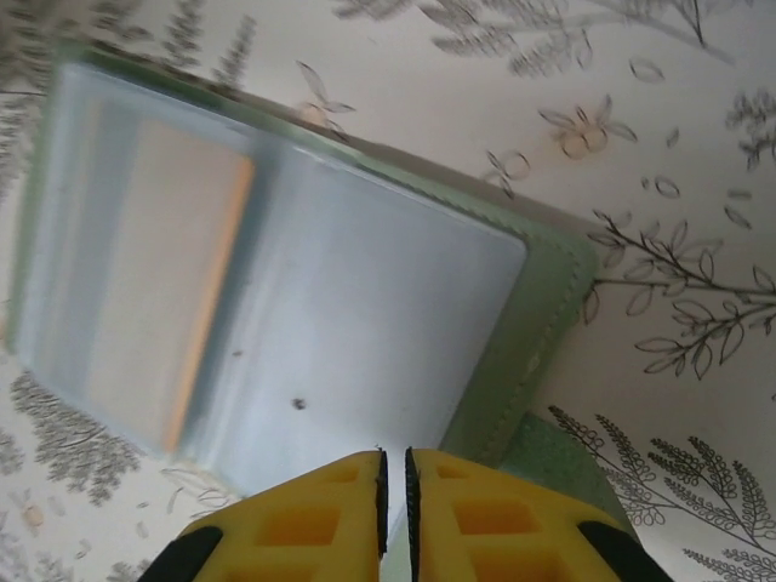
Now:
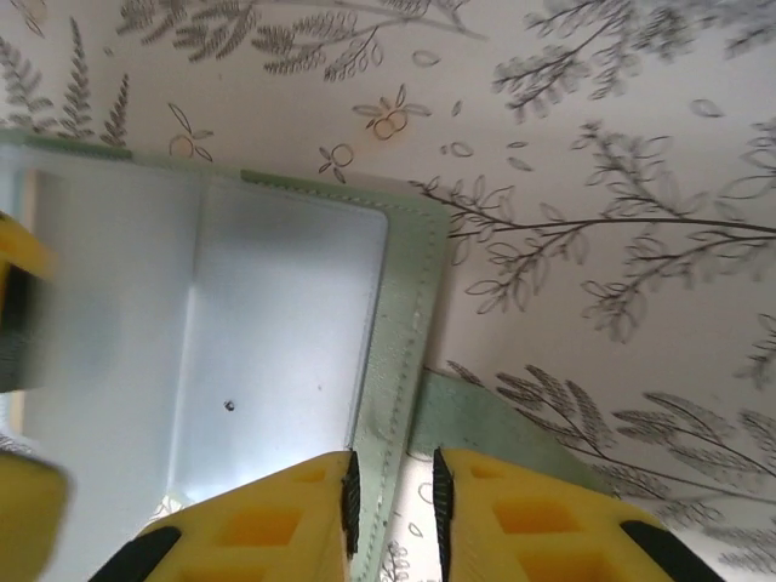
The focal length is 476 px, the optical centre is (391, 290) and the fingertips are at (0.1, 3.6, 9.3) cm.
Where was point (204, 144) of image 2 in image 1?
[339, 120]
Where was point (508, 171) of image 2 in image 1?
[721, 223]
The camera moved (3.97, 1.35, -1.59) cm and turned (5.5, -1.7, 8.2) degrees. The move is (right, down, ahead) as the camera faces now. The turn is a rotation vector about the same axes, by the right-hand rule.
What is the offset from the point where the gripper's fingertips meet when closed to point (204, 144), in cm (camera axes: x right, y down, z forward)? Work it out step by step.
In image 1: (339, 120)
Lens distortion: small
Corrected for the turn = (339, 120) rotated by (-5.5, 1.7, -8.2) degrees = (335, 178)
Parallax in x = 335 - 204 = 131 px
Pixels from centre = 335 - 391 = -56 px
Depth = (focal length · move right - pixels from centre · move ahead) / parallax = (476 · 3.97 - (-56) · (-1.59)) / 131 = (1889.72 - 89.04) / 131 = 1800.68 / 131 = 13.7 cm
Right of the camera = (x - centre x) · depth / focal length = (204 - 391) · 13.7 / 476 = -5.4 cm
Down from the camera = (y - centre y) · depth / focal length = (144 - 290) · 13.7 / 476 = -4.2 cm
From the fingertips = (right, down, depth) - fingertips = (-5.4, -4.2, 13.7) - (0.1, 3.6, 9.3) = (-5.5, -7.8, 4.4) cm
Between the fingers? no
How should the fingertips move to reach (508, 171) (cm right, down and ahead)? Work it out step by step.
In image 1: (721, 223)
Lens distortion: small
Corrected for the turn = (721, 223) rotated by (-5.5, 1.7, -8.2) degrees = (728, 221)
Parallax in x = 728 - 508 = 220 px
Pixels from centre = 728 - 391 = 337 px
Depth = (focal length · move right - pixels from centre · move ahead) / parallax = (476 · 3.97 - 337 · (-1.59)) / 220 = (1889.72 - (-535.83)) / 220 = 2425.55 / 220 = 11.0 cm
Right of the camera = (x - centre x) · depth / focal length = (508 - 391) · 11.0 / 476 = 2.7 cm
Down from the camera = (y - centre y) · depth / focal length = (171 - 290) · 11.0 / 476 = -2.8 cm
From the fingertips = (right, down, depth) - fingertips = (2.7, -2.8, 11.0) - (0.1, 3.6, 9.3) = (2.6, -6.4, 1.7) cm
Between the fingers? no
